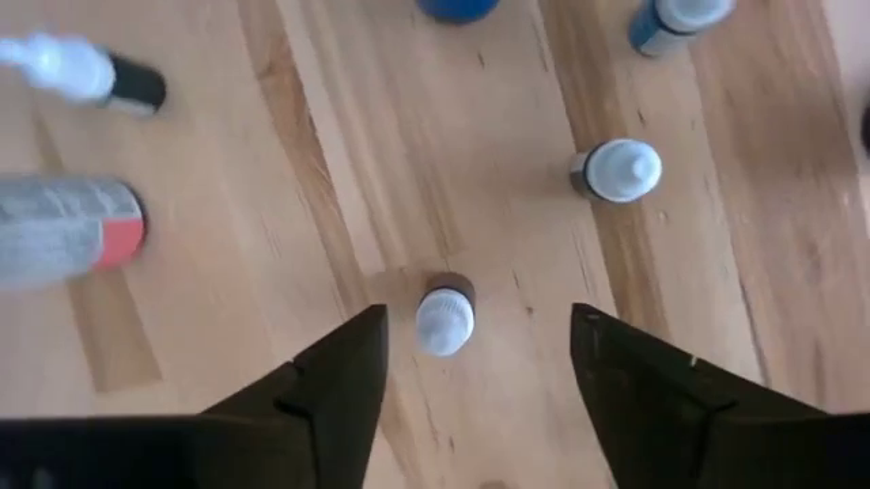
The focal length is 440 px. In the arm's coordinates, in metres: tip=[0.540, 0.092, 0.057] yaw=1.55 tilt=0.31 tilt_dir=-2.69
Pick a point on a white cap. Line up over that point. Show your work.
White cap: at (445, 319)
Spot straight below the gripper: (492, 282)
Offset right in the picture ≈ -0.013 m
Offset up in the picture ≈ -0.006 m
Picture right, in the arm's axes = (cos(yaw), sin(yaw)) = (cos(1.55), sin(1.55)) = (0.021, 1.000)
Picture up, in the arm's axes = (-sin(yaw), cos(yaw)) = (-1.000, 0.021)
Move = offset right × picture right + offset up × picture up = -0.013 × (0.021, 1.000) + (-0.006) × (-1.000, 0.021) = (0.006, -0.013) m
New position = tip + move = (0.540, 0.092) + (0.006, -0.013) = (0.546, 0.079) m
Length of the move = √(0.006² + (-0.013)²) = 0.014 m
Lined up before the move (within 0.02 m)? 0.014 < 0.02, so yes
